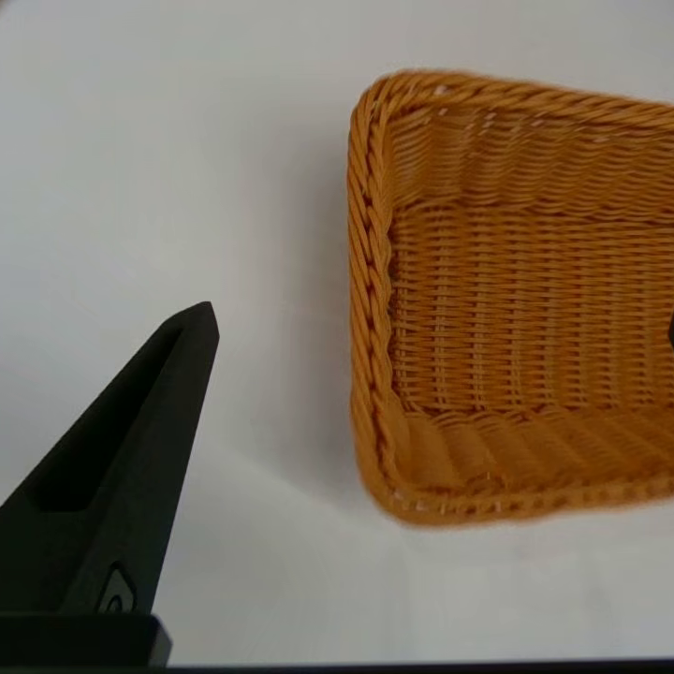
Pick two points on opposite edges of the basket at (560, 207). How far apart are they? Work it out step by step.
Real size ≈ 21.2 cm
Edges: (602, 94), (609, 504)
Apparent size = sqrt((609 - 602)^2 + (504 - 94)^2) = 410 px
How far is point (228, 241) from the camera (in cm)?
33.1
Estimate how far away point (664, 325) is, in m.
0.407
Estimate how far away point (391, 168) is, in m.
0.318
